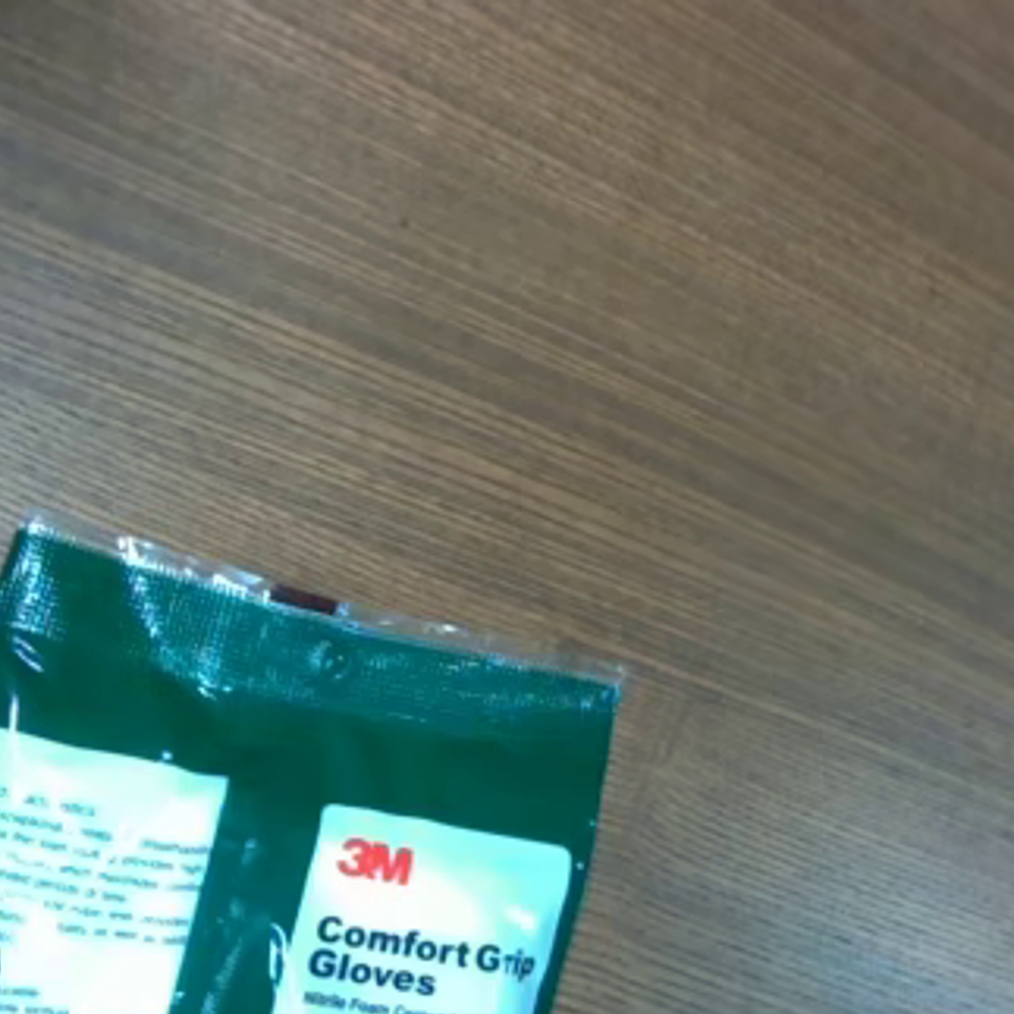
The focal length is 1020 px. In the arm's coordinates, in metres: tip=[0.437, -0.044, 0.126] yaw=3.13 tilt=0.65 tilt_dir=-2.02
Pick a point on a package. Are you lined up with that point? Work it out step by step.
Package: at (258, 814)
Going straight down, the gripper lands at: (334, 794)
Error right in the image ≈ -0.015 m
Error up in the image ≈ -0.004 m
Image right, in the arm's axes = (cos(yaw), sin(yaw)) = (cos(3.13), sin(3.13)) = (-1.000, 0.012)
Image up, in the arm's axes = (-sin(yaw), cos(yaw)) = (-0.012, -1.000)
Move = error right * image right + error up * image up = -0.015 * (-1.000, 0.012) + (-0.004) * (-0.012, -1.000) = (0.015, 0.004) m
Target = tip + move = (0.437, -0.044) + (0.015, 0.004) = (0.452, -0.040) m
Length of the move = sqrt(0.015^2 + 0.004^2) = 0.016 m
Lined up (within 0.02 m)? 0.016 < 0.02, so yes
